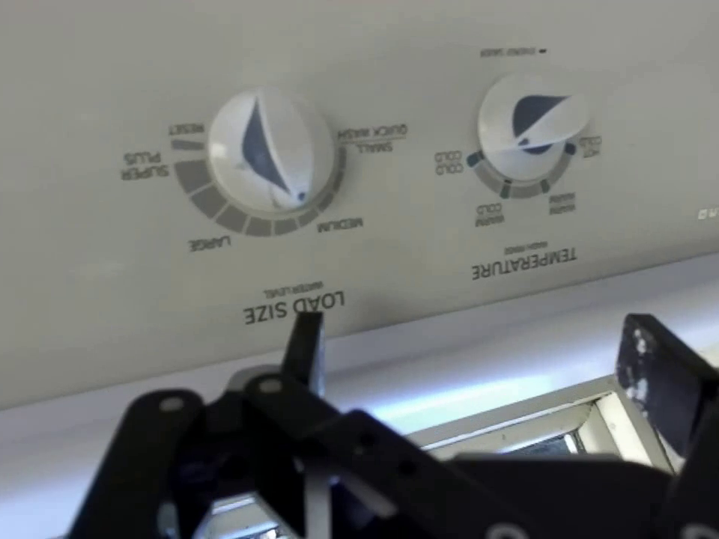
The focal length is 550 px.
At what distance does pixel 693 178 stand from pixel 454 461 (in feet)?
0.720

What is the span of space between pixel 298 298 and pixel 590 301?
0.398 feet

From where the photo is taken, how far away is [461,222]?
207mm

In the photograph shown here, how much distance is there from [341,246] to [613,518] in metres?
0.126

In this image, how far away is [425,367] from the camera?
7.41 inches

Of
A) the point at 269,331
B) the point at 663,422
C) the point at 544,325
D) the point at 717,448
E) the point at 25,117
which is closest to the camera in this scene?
the point at 717,448

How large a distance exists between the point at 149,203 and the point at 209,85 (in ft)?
0.134

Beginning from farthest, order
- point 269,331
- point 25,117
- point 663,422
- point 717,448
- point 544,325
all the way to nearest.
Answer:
point 544,325, point 269,331, point 25,117, point 663,422, point 717,448

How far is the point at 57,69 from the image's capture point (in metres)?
0.157

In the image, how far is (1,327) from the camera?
157 mm

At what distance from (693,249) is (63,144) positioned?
0.263 metres

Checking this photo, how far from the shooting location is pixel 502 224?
21.4 cm

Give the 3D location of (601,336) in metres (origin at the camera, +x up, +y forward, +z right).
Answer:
(-0.026, 0.215, 0.095)

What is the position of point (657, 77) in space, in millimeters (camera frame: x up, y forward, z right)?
(82, 234, 127)

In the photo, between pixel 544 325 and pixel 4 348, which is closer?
pixel 4 348

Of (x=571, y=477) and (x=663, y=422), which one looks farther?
(x=663, y=422)

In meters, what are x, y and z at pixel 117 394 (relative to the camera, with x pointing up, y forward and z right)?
(-0.038, 0.168, -0.073)

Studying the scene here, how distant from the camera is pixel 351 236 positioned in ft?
0.628

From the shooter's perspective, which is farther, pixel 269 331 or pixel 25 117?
pixel 269 331

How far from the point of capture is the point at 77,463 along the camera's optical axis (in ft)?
0.522

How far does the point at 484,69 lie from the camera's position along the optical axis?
20.4 centimetres

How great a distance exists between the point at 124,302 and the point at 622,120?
20.5cm

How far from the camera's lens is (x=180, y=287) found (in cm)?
17.3
